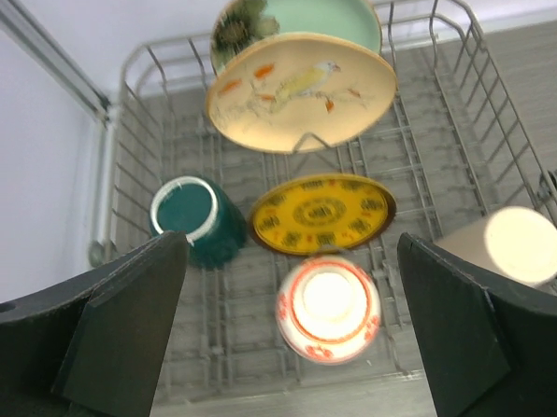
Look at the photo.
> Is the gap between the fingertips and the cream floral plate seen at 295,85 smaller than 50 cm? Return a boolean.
true
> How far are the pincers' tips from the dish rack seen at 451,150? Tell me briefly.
Around 38.7 cm to the dish rack seen at 451,150.
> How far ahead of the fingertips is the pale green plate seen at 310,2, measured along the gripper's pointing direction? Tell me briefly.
Close to 31.5 cm.
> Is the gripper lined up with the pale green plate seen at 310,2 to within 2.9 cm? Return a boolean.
false
